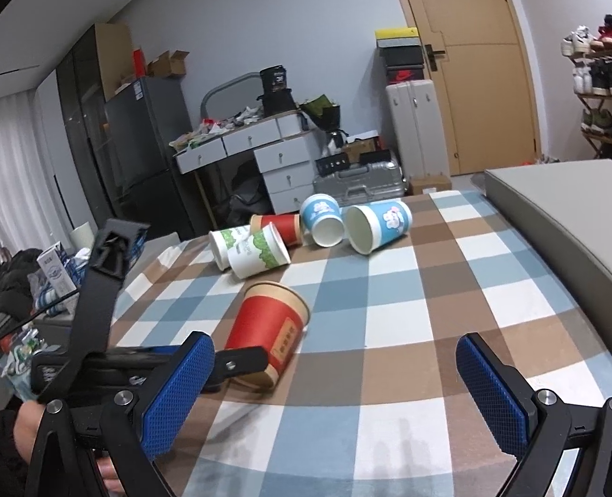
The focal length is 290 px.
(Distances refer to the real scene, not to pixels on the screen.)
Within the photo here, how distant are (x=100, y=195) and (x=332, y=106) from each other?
7.524ft

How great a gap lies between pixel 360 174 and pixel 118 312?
1.260 m

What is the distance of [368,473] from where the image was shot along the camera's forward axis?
0.464 feet

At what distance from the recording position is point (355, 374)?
22.3 centimetres

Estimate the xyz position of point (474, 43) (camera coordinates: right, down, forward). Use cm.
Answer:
(114.9, -148.4, 142.0)

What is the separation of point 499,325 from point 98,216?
3.203 metres

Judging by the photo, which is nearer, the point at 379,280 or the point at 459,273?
the point at 459,273

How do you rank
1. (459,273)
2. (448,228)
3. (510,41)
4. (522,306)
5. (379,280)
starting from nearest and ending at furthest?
(522,306)
(459,273)
(379,280)
(448,228)
(510,41)

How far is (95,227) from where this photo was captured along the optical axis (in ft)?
8.027

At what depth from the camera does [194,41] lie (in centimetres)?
183.5

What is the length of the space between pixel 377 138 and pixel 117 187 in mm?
2227

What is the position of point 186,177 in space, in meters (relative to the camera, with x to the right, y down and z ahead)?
(-0.911, -0.524, 2.011)

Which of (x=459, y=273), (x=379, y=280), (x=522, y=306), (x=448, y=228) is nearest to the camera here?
(x=522, y=306)

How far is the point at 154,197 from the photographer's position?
78.54 inches

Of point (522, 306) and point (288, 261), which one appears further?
point (288, 261)

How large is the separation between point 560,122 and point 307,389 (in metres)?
2.328

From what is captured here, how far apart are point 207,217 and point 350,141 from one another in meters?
1.226

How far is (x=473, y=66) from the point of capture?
151.0cm

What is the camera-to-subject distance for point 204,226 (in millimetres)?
2161

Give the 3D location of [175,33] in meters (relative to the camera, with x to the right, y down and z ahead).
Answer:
(-1.194, -1.845, 1.819)

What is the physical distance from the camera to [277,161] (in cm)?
173.3

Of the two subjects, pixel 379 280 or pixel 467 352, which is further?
pixel 379 280

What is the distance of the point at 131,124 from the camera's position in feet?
5.769
